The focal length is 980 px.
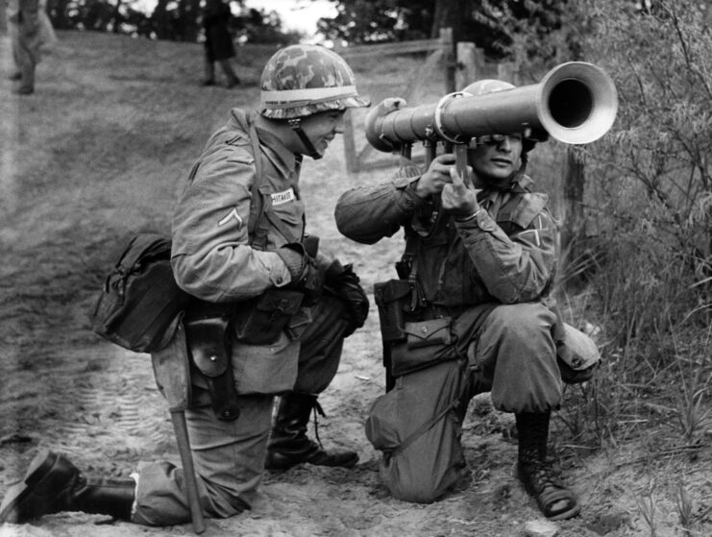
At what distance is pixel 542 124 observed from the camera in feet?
10.3

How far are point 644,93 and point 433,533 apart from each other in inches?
91.5

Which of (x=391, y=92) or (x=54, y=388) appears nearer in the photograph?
(x=54, y=388)

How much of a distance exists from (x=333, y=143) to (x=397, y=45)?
52.0 inches

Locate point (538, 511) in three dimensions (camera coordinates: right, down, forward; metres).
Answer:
(0.68, 0.90, 3.65)

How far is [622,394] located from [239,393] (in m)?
1.62

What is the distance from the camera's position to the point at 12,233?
28.6 feet

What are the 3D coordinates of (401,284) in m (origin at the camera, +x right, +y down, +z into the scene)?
(0.19, 0.07, 4.11)

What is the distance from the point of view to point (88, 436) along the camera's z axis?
4668 millimetres

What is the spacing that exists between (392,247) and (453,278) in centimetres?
331

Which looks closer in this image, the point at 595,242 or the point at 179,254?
the point at 179,254

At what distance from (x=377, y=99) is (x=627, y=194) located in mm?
7619

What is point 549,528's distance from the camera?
349cm

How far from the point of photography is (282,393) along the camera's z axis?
373cm

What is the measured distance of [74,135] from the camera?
38.9ft

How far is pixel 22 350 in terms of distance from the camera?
5922 millimetres

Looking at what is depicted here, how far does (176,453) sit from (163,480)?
919 millimetres

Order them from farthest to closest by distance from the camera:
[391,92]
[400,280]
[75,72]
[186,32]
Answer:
[186,32] > [75,72] > [391,92] > [400,280]

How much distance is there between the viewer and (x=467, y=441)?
4.44 m

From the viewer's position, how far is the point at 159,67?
15.7 metres

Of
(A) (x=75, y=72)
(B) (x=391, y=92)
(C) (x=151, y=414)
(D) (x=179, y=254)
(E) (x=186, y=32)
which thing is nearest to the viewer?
(D) (x=179, y=254)

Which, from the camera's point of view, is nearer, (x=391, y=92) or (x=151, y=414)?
(x=151, y=414)

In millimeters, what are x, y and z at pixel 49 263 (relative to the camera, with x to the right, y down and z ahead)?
(-2456, -39, 7883)
